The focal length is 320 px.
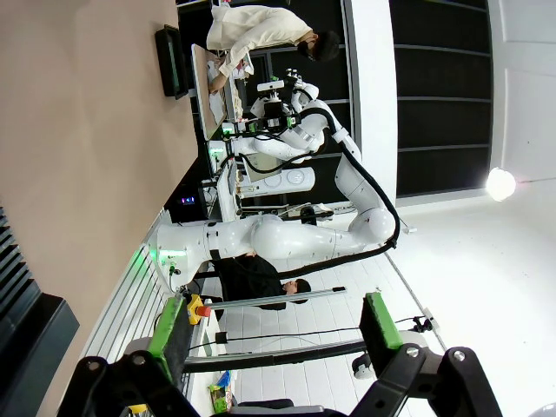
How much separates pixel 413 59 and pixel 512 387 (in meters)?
4.652

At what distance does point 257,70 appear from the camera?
4.360 m

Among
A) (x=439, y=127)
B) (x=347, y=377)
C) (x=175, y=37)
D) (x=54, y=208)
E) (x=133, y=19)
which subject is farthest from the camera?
(x=439, y=127)

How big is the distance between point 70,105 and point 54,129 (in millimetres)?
49

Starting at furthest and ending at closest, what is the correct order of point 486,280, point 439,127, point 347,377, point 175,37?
1. point 439,127
2. point 486,280
3. point 347,377
4. point 175,37

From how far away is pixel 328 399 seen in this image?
2.268 meters

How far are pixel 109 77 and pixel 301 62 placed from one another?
4481 mm

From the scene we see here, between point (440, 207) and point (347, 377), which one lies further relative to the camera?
point (440, 207)

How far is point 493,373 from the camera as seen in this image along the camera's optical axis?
209.6 cm

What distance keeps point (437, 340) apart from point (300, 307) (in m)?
1.563

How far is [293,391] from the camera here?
2.398m

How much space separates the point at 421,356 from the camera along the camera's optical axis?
0.324 feet

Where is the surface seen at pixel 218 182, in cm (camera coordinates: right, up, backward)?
(-37.9, 20.1, -199.0)

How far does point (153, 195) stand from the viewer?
564 mm

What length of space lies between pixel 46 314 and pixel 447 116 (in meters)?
5.750

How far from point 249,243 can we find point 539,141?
527.1 cm

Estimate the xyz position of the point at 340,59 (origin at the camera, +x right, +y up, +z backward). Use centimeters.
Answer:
(95.3, 234.0, -433.7)

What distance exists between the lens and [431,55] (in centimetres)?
425.2

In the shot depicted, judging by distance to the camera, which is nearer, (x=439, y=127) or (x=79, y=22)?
(x=79, y=22)

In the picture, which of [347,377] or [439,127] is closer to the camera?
[347,377]

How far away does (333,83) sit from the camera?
4498 mm

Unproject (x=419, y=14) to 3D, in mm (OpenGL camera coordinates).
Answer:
(2270, 3187, -3965)

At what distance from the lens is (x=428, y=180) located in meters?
5.172
